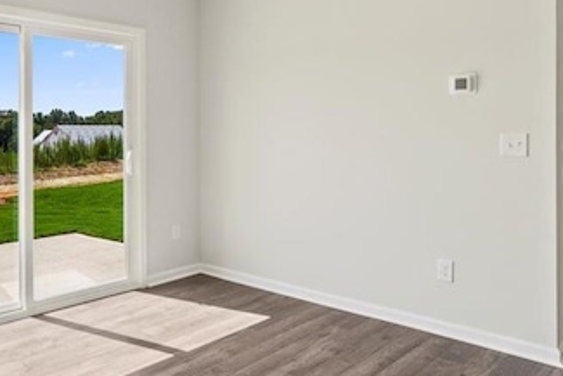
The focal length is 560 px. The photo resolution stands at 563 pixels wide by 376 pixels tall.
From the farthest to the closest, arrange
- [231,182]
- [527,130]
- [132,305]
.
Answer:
[231,182]
[132,305]
[527,130]

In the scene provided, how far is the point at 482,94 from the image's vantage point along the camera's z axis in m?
3.63

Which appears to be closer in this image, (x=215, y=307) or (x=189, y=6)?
(x=215, y=307)

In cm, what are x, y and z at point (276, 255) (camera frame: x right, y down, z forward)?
(-6, 56, 466)

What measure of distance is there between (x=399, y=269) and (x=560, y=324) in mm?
958

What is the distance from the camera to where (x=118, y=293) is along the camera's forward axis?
4.38 meters

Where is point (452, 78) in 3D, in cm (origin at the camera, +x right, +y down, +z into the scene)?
(105, -69, 372)

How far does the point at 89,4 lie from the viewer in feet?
13.2

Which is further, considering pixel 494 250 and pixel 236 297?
pixel 236 297

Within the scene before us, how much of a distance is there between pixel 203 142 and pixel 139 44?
1097mm

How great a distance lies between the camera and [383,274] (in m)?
4.09

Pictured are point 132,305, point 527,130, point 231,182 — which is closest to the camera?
point 527,130

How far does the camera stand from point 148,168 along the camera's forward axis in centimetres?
459

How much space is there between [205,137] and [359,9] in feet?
5.85

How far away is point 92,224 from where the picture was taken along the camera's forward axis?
4339 mm

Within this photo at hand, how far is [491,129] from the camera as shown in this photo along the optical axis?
3611 mm

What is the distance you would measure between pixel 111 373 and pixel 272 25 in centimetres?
297

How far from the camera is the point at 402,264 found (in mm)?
4001

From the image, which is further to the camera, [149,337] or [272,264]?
[272,264]

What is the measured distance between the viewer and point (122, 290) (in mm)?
4433

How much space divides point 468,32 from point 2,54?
3.04 meters

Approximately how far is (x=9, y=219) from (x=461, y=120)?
10.1 feet

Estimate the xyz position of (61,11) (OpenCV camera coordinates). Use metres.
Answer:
(-1.60, -1.29, 3.82)
